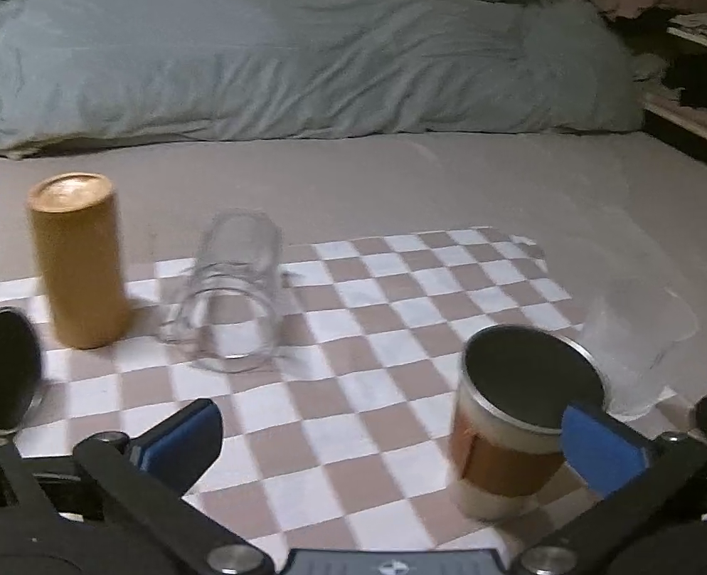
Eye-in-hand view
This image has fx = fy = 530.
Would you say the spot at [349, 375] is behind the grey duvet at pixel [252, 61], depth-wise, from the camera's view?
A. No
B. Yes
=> A. No
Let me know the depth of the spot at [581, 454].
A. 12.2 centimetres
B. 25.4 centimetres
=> A. 12.2 centimetres
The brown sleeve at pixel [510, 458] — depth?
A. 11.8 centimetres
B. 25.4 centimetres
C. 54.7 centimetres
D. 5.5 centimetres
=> B. 25.4 centimetres
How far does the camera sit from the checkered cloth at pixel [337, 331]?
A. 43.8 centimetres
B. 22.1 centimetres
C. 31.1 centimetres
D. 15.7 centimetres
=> A. 43.8 centimetres
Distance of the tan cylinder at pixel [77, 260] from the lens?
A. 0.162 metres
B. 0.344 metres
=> B. 0.344 metres
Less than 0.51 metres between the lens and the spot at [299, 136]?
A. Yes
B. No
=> B. No
